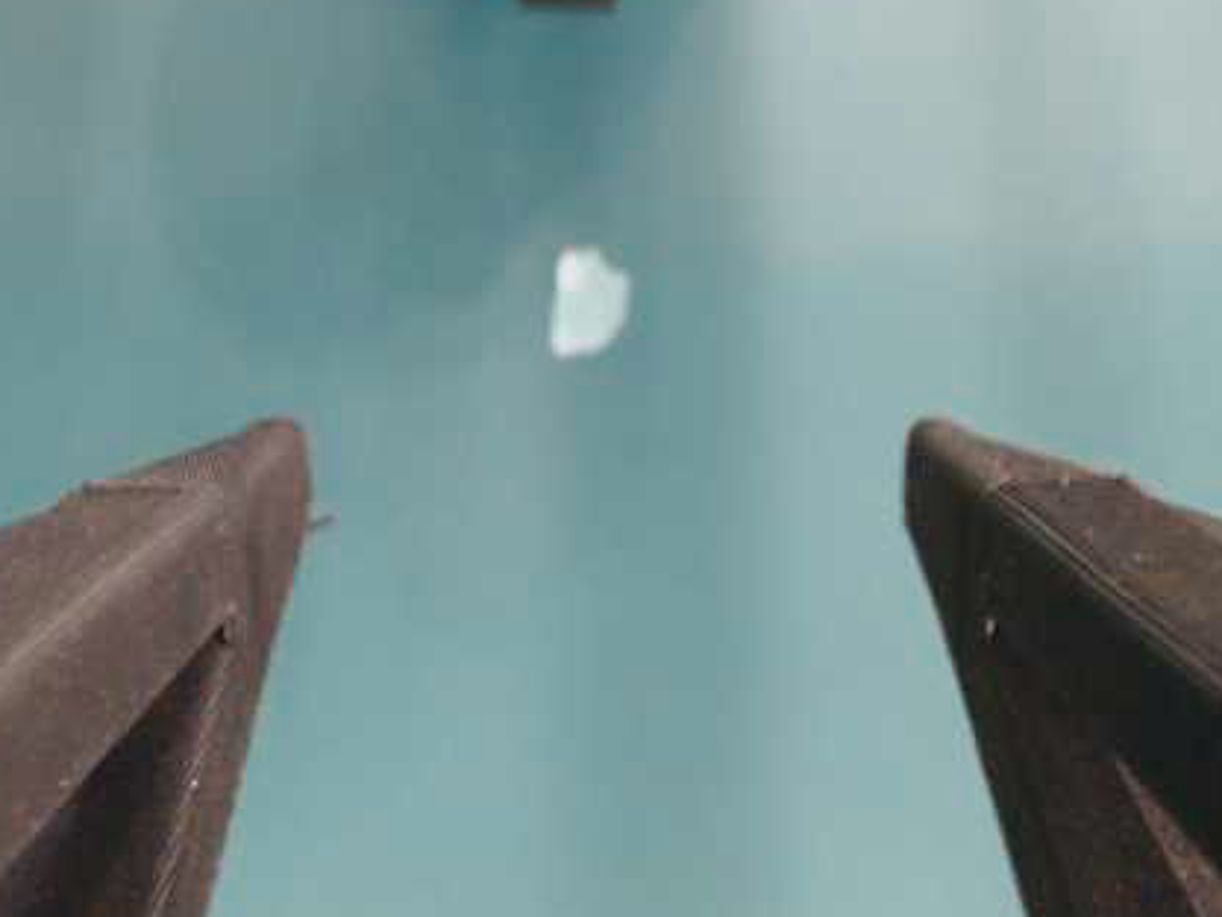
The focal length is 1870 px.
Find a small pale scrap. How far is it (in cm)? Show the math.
Pixel: (588, 283)
Opposite edges: (585, 357), (596, 249)
Span in the image = sqrt((596 - 585)**2 + (357 - 249)**2) = 109 px
True span ~ 1.9 cm
Distance from the camera = focal length * true span / span in the image = 1870 * 1.9 / 109 = 32.6 cm
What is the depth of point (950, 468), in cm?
15.0
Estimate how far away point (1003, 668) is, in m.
0.143
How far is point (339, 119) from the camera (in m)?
0.319
